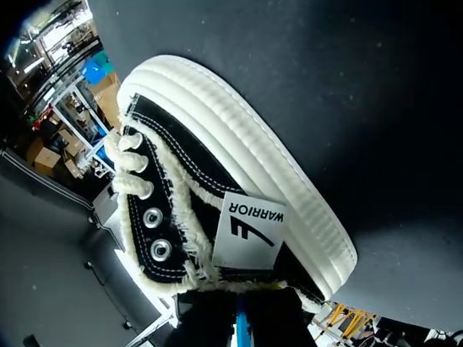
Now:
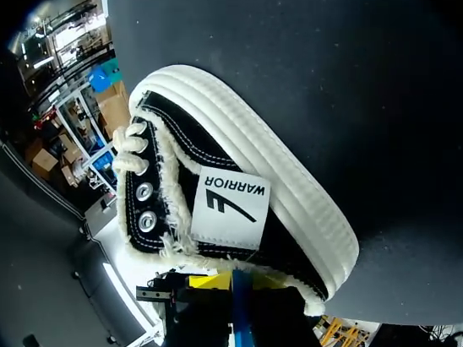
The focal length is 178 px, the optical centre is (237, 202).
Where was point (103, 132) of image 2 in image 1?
[103, 120]
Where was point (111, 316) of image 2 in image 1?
[125, 301]
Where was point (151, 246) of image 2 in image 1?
[169, 276]
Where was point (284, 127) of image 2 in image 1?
[298, 143]
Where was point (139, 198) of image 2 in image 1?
[148, 225]
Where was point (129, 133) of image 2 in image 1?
[123, 148]
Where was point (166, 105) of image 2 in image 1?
[161, 115]
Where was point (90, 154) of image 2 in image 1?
[93, 144]
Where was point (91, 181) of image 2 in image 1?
[96, 170]
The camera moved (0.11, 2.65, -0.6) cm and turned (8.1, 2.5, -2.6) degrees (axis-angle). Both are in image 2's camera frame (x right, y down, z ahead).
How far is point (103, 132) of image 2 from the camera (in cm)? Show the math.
Same point in image 1: (103, 120)
Lens distortion: too large to triangulate
Estimated depth ~ 192.1 cm
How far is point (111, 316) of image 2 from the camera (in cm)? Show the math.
Same point in image 1: (125, 301)
Lens distortion: too large to triangulate
Estimated depth ~ 200.1 cm
